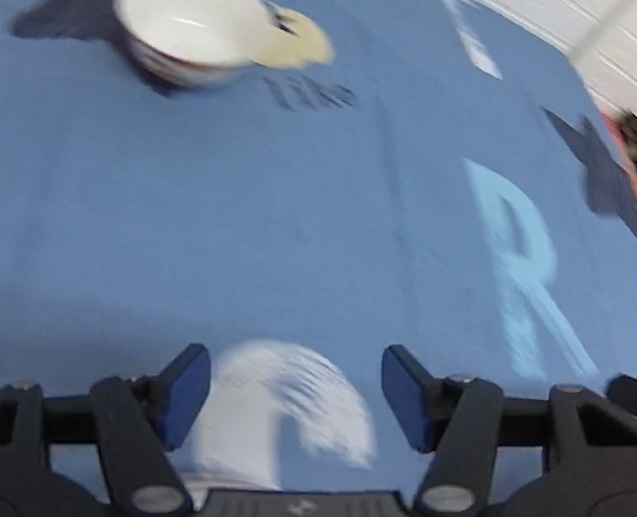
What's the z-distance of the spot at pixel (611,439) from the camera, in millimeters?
78 millimeters

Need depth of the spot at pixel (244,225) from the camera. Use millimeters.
307 millimeters

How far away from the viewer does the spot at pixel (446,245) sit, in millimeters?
377 millimeters

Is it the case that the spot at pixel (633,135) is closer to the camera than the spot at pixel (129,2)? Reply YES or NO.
NO

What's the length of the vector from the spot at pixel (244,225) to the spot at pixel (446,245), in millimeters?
162 millimeters

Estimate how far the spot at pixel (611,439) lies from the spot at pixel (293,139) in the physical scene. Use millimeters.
315 millimeters

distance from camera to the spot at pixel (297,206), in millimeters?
332 millimeters

